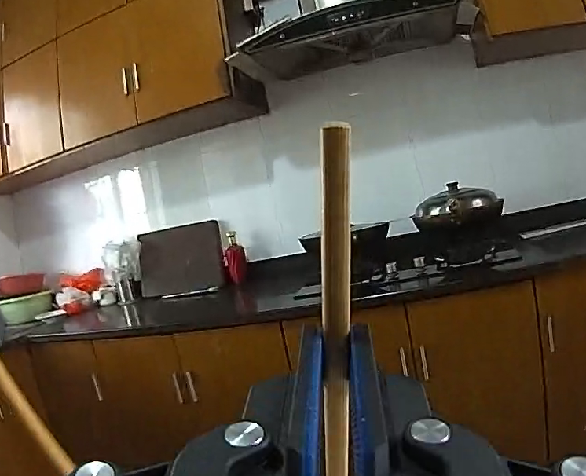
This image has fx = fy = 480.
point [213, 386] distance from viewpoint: 4.9 feet
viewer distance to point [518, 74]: 5.4 feet
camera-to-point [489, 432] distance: 4.2 feet
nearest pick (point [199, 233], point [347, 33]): point [347, 33]
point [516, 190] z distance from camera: 5.6 feet
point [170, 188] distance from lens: 6.9 feet
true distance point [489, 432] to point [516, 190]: 3.0 feet
